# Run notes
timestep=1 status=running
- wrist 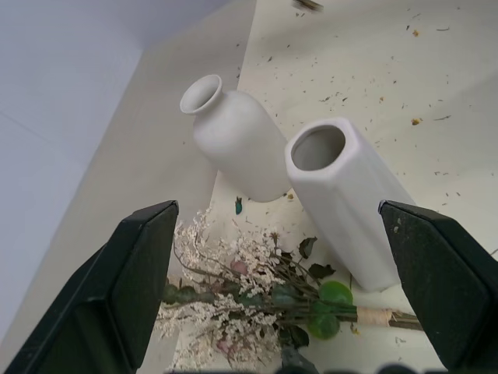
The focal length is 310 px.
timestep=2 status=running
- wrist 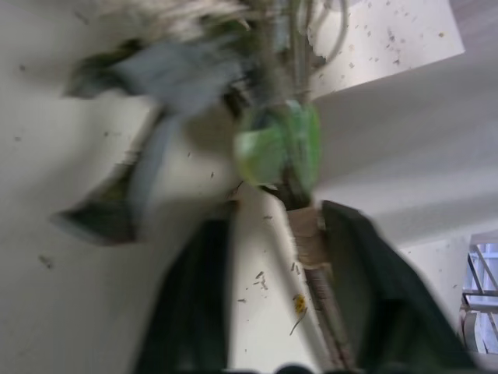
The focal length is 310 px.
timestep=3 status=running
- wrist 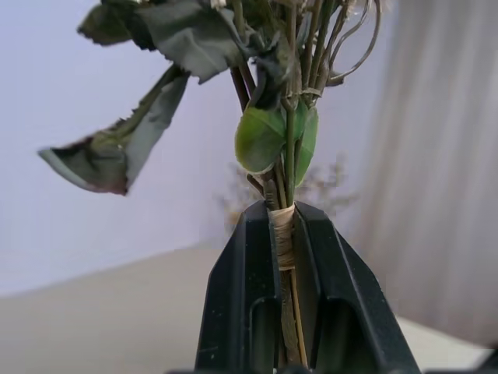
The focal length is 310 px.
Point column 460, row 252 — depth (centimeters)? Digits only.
101.9

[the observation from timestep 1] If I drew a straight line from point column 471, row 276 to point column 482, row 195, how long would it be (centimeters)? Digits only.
21.6

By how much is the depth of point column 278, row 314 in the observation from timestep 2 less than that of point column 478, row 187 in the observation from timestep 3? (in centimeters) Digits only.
87.3

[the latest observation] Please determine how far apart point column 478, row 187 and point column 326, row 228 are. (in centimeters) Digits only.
117.1

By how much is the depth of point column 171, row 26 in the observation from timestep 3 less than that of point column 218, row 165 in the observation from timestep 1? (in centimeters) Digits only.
22.8

